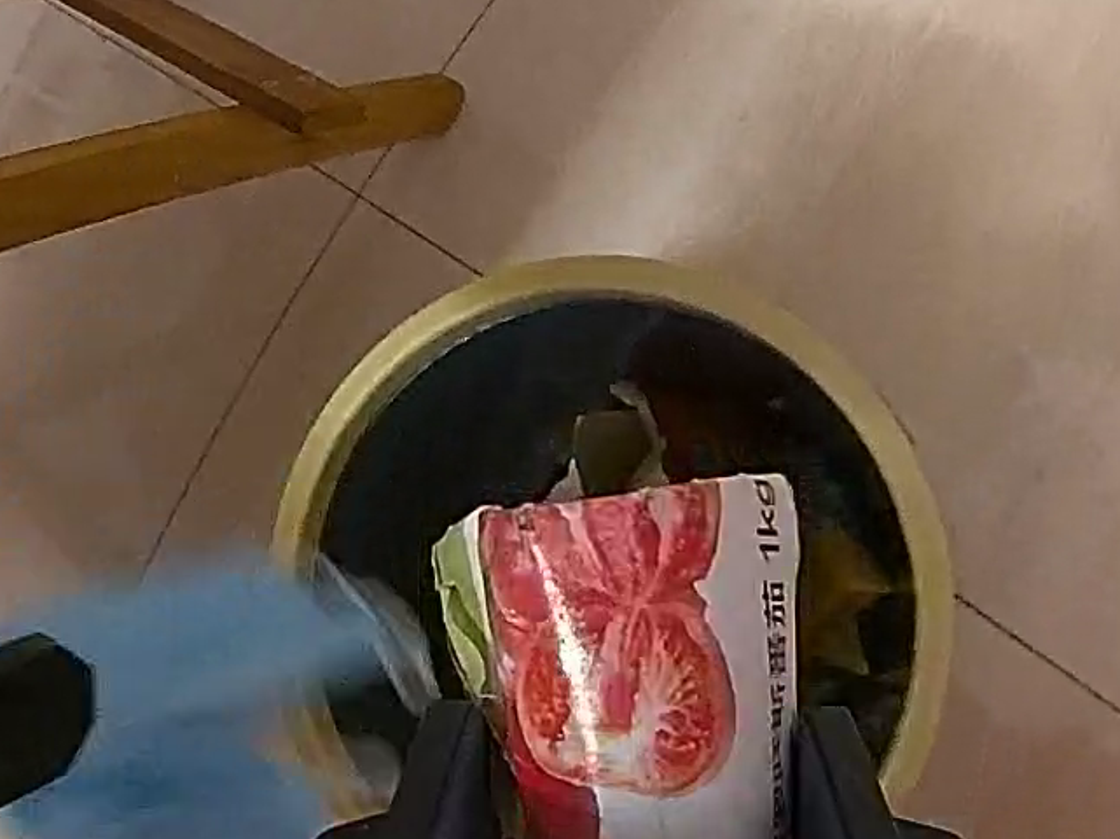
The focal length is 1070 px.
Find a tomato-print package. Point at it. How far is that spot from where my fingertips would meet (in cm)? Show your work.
Where the fingertips would meet: pixel (635, 775), depth ≈ 12.9 cm
Tomato-print package: pixel (629, 640), depth ≈ 10.1 cm
Forward = object depth - fingertip depth = 10.1 - 12.9 = -2.8 cm
Right of the fingertips ≈ -0.1 cm
Down from the fingertips ≈ -2.1 cm
Distance = √(forward² + right² + down²) = √((-2.8)² + (-0.1)² + (-2.1)²) = 3.5 cm
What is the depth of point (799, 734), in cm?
11.1
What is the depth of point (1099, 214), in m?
0.552
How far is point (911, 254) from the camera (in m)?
0.580
